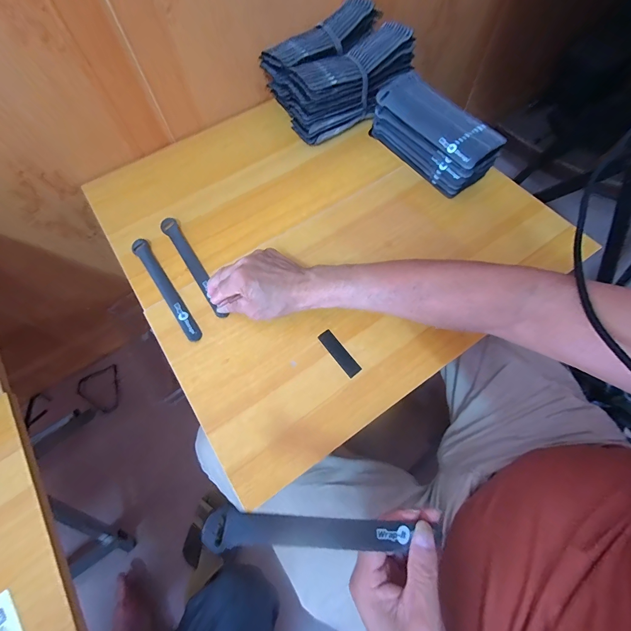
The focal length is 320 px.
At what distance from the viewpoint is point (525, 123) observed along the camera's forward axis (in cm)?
114.1

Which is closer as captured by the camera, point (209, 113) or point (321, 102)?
point (321, 102)

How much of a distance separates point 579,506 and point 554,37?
3.862 feet

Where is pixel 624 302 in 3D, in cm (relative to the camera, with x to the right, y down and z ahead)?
(24.4, -1.0, 25.5)

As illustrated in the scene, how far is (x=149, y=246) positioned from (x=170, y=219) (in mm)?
54

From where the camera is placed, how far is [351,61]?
514 mm

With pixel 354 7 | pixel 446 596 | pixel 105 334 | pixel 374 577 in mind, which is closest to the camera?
pixel 374 577

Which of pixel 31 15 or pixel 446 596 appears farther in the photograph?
pixel 31 15

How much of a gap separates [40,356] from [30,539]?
2.230ft

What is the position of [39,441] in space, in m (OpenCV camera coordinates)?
(-0.602, 0.275, 0.703)

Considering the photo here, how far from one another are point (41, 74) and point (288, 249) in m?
0.401

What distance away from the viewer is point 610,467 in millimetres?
309

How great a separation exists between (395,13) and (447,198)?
0.422 m

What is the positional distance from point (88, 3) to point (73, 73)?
0.087m

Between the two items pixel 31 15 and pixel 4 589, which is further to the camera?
pixel 31 15

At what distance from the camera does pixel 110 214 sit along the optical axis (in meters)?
0.541

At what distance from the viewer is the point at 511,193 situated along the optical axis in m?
0.515

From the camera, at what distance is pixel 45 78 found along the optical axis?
439mm

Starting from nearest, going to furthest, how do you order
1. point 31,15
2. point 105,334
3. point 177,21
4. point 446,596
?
point 446,596 < point 31,15 < point 177,21 < point 105,334

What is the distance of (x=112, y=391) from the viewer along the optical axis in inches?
36.79

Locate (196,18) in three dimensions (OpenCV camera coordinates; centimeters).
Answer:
(-17.3, -43.2, 46.8)

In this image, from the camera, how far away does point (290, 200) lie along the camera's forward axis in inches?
20.72

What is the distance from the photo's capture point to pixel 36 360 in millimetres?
846
